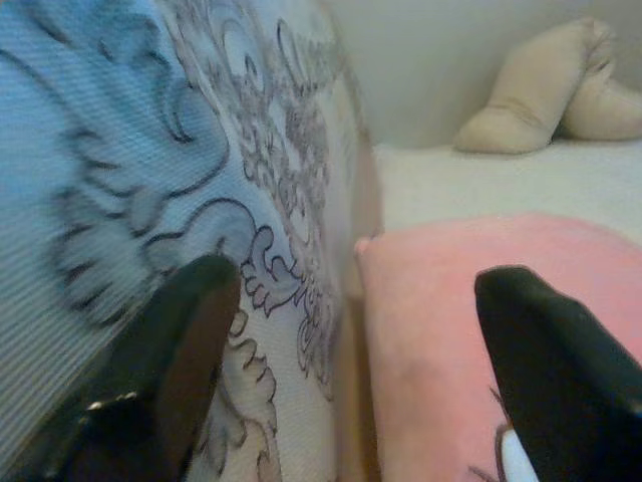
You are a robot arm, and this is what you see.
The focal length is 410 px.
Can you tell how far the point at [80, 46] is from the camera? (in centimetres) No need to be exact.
9 cm.
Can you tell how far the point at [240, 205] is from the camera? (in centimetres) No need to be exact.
14 cm.
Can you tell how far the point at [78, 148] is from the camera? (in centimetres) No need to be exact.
8 cm.
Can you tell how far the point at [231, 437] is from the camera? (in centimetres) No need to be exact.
11 cm.
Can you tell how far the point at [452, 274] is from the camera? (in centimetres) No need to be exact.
30 cm.
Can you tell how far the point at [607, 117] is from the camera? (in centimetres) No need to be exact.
103 cm.
